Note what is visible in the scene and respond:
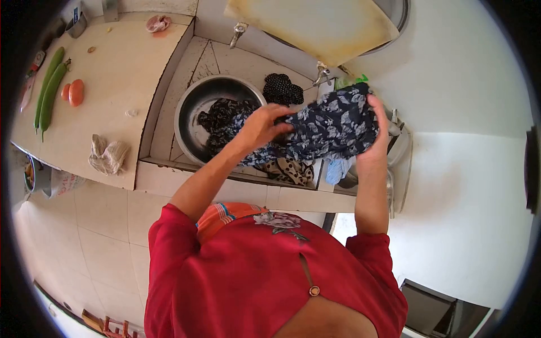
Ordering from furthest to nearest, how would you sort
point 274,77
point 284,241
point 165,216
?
point 274,77
point 165,216
point 284,241

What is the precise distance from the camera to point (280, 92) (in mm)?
686

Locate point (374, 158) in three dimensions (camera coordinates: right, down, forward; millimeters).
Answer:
(162, -21, 250)

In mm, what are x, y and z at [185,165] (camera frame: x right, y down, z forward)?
(-332, -21, 578)

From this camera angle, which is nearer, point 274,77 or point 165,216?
point 165,216

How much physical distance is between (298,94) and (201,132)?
0.44 m

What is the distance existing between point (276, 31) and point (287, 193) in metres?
0.57

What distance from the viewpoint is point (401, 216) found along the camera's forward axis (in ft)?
3.44

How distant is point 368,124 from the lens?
0.22 m

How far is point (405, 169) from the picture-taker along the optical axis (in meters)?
1.06

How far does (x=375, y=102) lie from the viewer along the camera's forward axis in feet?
0.71

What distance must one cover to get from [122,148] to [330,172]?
2.471 feet

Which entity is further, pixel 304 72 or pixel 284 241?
pixel 304 72

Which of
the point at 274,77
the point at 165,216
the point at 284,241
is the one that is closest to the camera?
the point at 284,241

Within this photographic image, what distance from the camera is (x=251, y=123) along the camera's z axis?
336mm

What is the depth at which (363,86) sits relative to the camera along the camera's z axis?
0.21m

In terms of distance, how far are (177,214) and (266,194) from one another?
1.275 feet

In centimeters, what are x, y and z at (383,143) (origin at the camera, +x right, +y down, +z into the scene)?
(17.1, -4.4, 23.4)

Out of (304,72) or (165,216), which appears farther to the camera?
(304,72)

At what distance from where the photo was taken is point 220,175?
307 mm

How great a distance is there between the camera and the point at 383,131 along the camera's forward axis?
8.92 inches

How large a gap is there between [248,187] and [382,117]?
0.48 m

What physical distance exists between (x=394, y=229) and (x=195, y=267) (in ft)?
4.45
